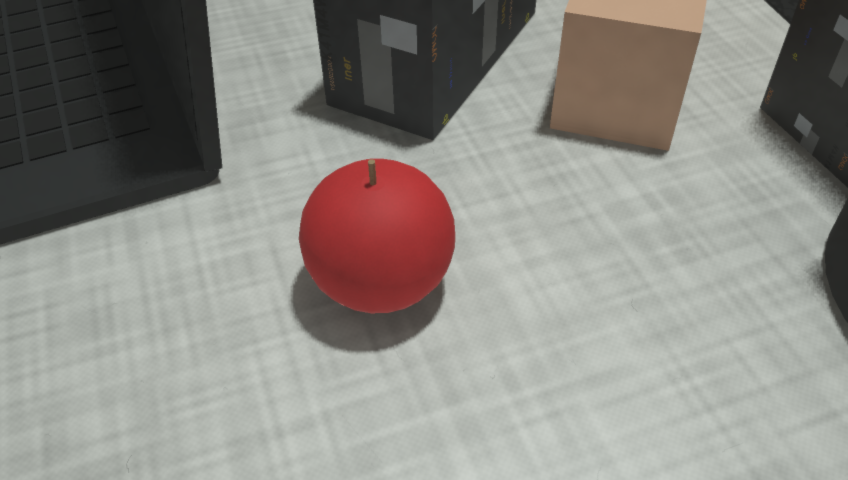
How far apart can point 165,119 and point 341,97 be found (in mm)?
85

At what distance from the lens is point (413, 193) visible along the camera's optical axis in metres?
0.287

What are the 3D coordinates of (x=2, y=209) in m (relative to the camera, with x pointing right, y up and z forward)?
(-0.180, 0.013, 0.343)

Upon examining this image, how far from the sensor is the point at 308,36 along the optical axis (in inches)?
17.73

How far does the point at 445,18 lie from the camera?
1.148 feet

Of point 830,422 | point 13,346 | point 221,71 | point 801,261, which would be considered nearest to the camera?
point 830,422

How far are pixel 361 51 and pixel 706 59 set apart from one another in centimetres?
19.0

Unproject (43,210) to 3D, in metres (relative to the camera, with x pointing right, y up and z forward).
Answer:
(-0.162, 0.013, 0.342)

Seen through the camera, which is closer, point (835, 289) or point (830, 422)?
point (830, 422)

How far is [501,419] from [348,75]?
0.609 feet

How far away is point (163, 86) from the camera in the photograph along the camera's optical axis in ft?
1.314

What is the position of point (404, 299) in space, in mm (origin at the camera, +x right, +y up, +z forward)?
(-7, -22, 293)

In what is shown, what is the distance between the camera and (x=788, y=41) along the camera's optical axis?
1.210 ft

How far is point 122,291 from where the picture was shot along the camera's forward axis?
0.326 meters

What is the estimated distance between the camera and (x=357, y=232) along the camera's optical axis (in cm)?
27.9

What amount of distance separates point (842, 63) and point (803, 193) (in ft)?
0.189

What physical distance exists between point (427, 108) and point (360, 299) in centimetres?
12.1

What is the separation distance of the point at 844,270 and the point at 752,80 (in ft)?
0.480

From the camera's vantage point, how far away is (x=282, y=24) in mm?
459

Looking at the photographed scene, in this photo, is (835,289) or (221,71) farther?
(221,71)

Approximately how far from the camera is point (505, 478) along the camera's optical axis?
0.269 meters

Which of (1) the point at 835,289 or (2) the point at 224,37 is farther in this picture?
(2) the point at 224,37

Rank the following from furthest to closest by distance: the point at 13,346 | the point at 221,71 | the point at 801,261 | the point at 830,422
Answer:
the point at 221,71 → the point at 801,261 → the point at 13,346 → the point at 830,422
